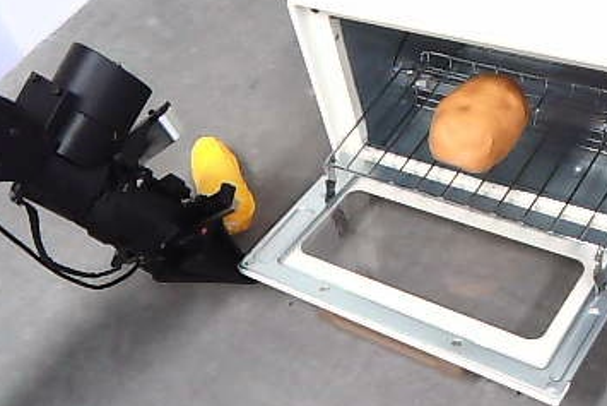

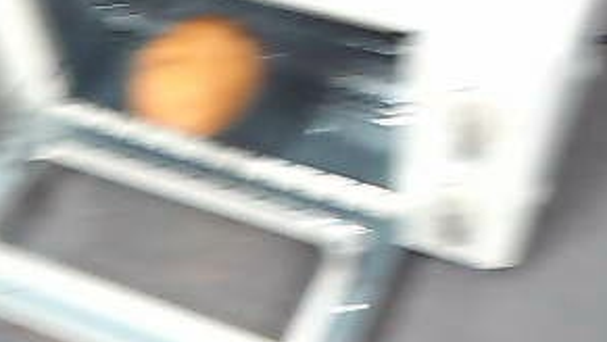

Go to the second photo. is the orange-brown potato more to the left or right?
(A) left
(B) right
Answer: A
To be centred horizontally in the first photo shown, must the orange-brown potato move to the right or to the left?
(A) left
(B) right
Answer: A
